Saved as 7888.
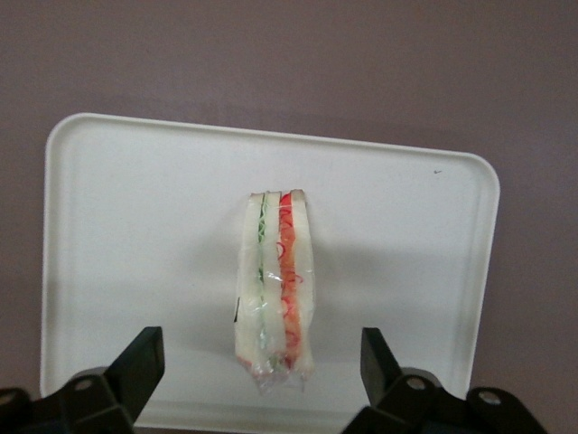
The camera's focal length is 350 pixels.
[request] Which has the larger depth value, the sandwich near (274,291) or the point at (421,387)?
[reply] The sandwich near (274,291).
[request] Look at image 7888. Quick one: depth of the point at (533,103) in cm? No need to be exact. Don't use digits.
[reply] Thirty centimetres.
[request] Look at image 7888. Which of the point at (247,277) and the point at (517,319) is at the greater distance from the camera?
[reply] The point at (517,319).
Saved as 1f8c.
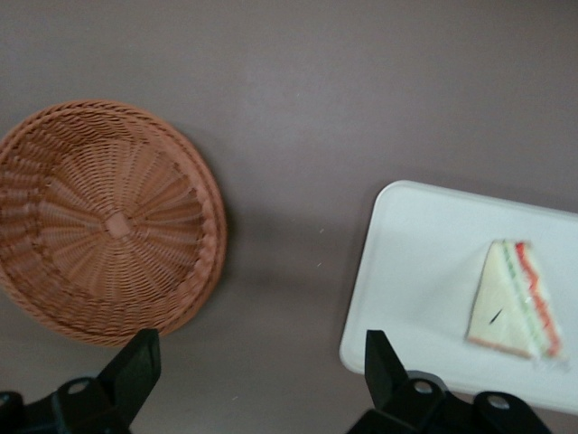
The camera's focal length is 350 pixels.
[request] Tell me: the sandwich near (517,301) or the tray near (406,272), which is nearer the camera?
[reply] The sandwich.
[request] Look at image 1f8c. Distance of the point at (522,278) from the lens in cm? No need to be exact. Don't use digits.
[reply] Forty-two centimetres.
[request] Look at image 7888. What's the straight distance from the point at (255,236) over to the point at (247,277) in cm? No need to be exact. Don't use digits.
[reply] Four centimetres.
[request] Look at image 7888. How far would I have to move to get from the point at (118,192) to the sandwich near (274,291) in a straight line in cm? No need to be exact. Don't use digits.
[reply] Sixteen centimetres.
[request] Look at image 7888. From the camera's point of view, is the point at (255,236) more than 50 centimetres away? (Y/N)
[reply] N.
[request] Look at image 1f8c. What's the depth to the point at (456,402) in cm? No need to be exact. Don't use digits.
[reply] Ten centimetres.
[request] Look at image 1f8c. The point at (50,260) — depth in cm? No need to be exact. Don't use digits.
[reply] Forty-six centimetres.
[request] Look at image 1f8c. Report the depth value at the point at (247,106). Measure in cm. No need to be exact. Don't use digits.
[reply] Forty-three centimetres.
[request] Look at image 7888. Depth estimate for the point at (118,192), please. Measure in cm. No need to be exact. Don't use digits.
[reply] Twenty-nine centimetres.
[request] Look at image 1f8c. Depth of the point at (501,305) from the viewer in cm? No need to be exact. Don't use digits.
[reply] Forty-two centimetres.
